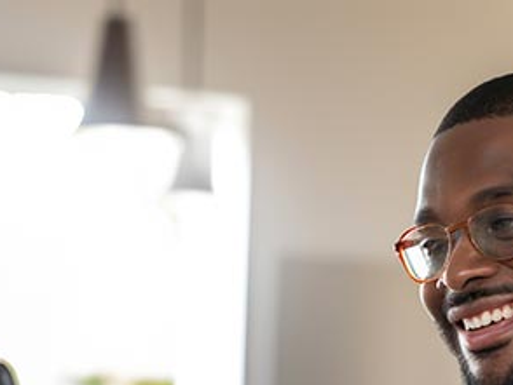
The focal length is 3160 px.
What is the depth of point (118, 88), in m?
4.233
